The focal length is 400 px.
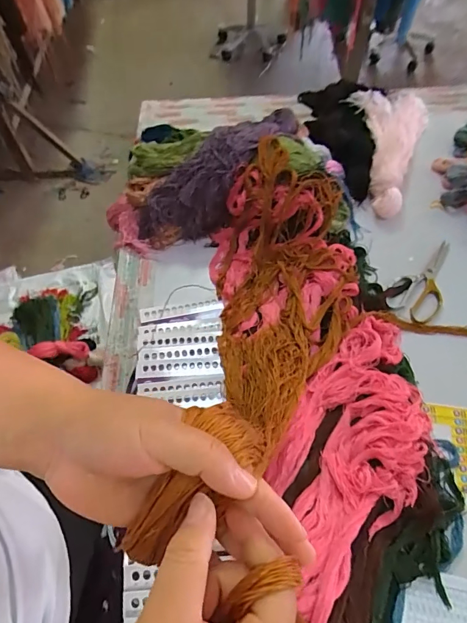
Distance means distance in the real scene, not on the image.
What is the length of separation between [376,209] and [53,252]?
1.236 m

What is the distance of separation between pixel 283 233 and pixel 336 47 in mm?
1418

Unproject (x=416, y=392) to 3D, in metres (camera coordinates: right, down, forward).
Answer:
(0.308, 0.137, 0.674)

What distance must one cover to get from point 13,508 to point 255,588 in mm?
235

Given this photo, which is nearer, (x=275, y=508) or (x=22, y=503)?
(x=275, y=508)

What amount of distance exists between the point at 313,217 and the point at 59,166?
1.495m

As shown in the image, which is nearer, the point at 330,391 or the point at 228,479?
the point at 228,479

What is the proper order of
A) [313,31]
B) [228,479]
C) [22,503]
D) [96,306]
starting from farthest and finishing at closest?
[313,31] → [96,306] → [22,503] → [228,479]

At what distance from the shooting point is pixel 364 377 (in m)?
0.668

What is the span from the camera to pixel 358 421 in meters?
0.615

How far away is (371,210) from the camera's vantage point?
0.900m

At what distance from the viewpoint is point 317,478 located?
1.888ft

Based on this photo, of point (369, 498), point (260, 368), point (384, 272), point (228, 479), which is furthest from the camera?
point (384, 272)

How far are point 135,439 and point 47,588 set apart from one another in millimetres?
193

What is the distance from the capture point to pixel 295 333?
0.709 meters

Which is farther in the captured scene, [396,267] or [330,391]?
[396,267]

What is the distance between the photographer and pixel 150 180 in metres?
0.858

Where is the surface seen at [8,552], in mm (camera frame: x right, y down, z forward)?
(-163, 175, 291)

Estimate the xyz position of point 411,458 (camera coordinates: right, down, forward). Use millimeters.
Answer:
(261, 215, 589)

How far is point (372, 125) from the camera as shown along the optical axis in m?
1.004

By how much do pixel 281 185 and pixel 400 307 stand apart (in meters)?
0.332

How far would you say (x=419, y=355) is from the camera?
74.6cm

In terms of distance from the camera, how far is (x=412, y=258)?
84.2 cm
